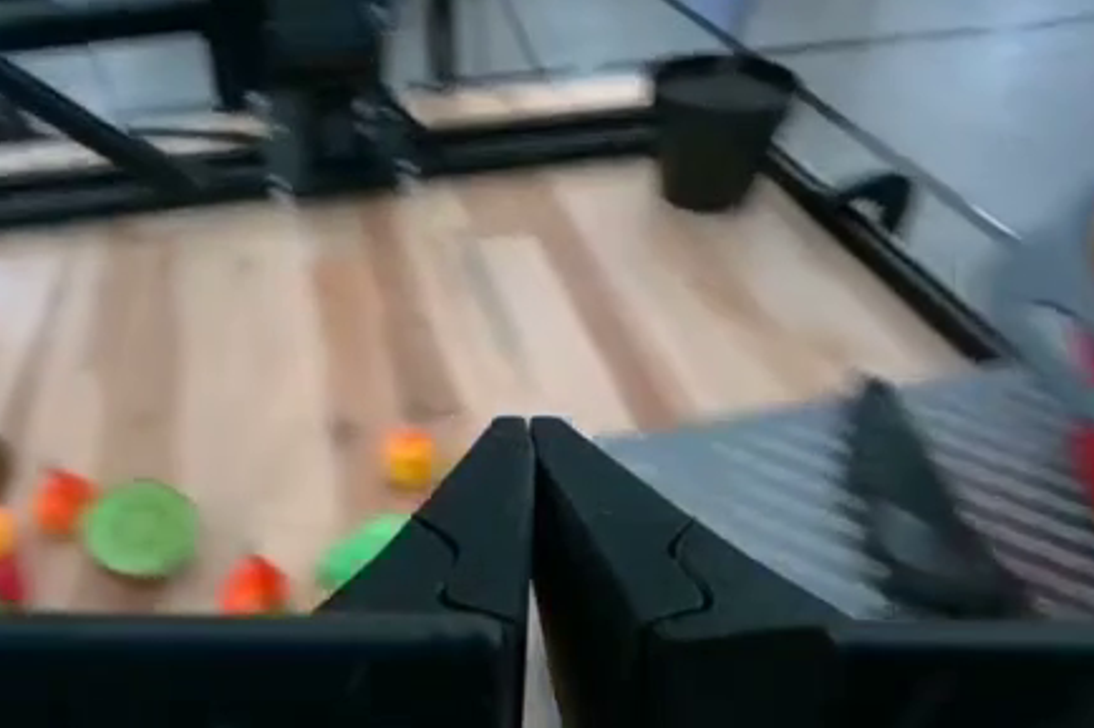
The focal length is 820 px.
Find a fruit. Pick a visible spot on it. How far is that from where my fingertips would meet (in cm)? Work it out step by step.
Where the fingertips would meet: at (531, 450), depth ≈ 10.9 cm
Fruit: at (139, 520), depth ≈ 38.9 cm
Forward = object depth − fingertip depth = 38.9 − 10.9 = 28.0 cm
Right of the fingertips ≈ -16.0 cm
Down from the fingertips ≈ 8.1 cm
Distance = √(forward² + right² + down²) = √(28.0² + (-16.0)² + 8.1²) = 33.3 cm
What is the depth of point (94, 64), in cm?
100.5
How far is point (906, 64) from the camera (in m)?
3.266
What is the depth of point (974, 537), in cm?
23.5
